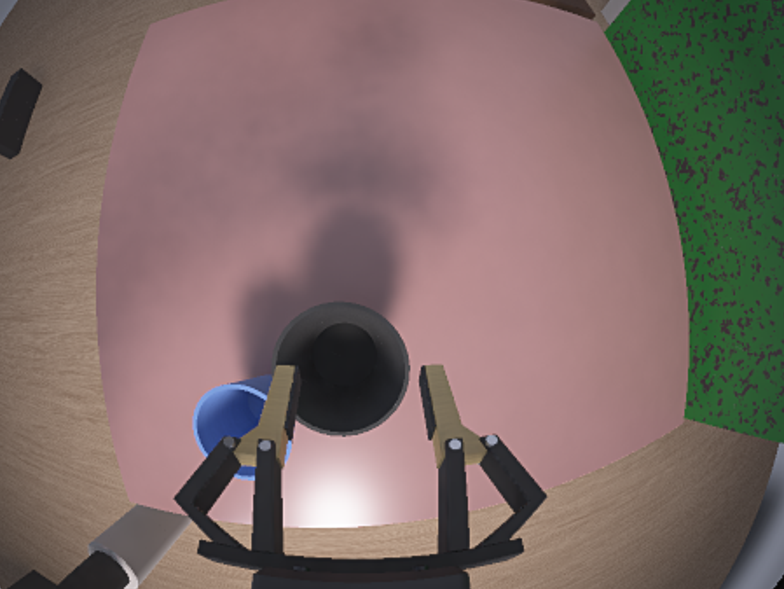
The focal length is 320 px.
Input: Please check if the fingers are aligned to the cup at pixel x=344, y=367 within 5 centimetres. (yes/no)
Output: no
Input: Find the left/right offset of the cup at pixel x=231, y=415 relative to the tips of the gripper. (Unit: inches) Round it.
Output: 4 inches left
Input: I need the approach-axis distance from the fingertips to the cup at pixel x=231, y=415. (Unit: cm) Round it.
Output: approximately 4 centimetres
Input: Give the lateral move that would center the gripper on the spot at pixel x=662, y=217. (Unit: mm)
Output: 405 millimetres right
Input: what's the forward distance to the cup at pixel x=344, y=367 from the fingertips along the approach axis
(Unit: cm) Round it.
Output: approximately 8 centimetres
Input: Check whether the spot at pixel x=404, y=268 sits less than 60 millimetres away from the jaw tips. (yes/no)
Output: no
